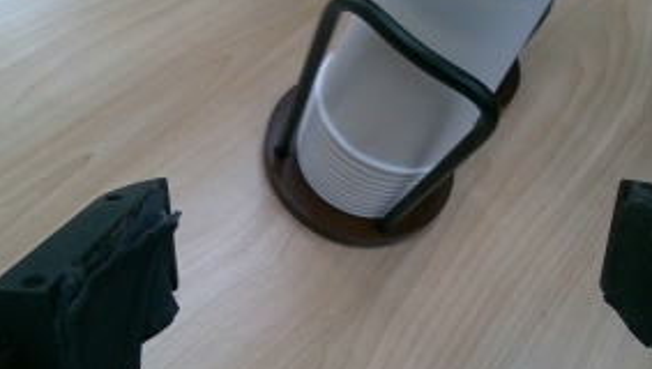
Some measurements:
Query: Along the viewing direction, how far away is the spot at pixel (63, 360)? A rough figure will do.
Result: The depth of the spot at pixel (63, 360) is 6 centimeters.
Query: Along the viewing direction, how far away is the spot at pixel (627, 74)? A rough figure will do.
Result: The depth of the spot at pixel (627, 74) is 37 centimeters.
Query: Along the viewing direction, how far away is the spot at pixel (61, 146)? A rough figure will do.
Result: The depth of the spot at pixel (61, 146) is 25 centimeters.
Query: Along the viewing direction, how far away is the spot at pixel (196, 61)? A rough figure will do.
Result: The depth of the spot at pixel (196, 61) is 29 centimeters.
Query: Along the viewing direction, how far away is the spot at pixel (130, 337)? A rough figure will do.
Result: The depth of the spot at pixel (130, 337) is 8 centimeters.
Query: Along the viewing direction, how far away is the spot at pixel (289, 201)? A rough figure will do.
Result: The depth of the spot at pixel (289, 201) is 26 centimeters.
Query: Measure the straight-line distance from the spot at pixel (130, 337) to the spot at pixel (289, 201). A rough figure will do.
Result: Straight-line distance, the spot at pixel (130, 337) to the spot at pixel (289, 201): 18 centimeters.
